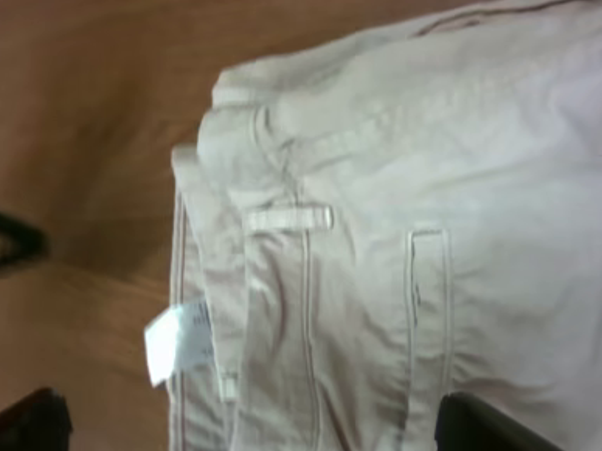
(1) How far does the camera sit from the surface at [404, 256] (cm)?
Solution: 26.8 centimeters
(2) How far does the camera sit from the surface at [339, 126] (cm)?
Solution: 27.0 centimeters
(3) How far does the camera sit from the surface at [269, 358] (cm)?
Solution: 28.4 centimeters
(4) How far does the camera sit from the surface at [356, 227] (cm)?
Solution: 28.1 centimeters
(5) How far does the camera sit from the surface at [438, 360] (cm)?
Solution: 26.1 centimeters
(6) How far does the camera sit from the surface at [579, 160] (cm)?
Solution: 23.7 centimeters
